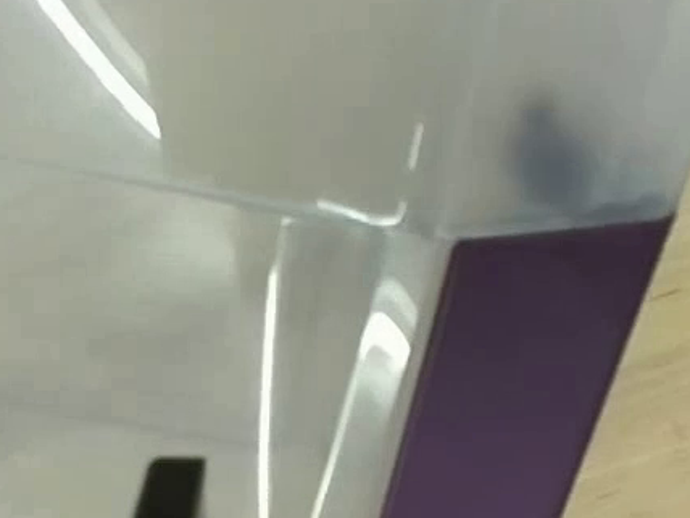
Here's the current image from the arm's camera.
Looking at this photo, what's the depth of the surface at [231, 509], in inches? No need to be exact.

16 inches

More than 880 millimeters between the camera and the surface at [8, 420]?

no

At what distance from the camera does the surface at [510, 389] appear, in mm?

184 millimeters

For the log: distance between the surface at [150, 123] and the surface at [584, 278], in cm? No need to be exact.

19 centimeters

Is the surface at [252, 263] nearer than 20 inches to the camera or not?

yes

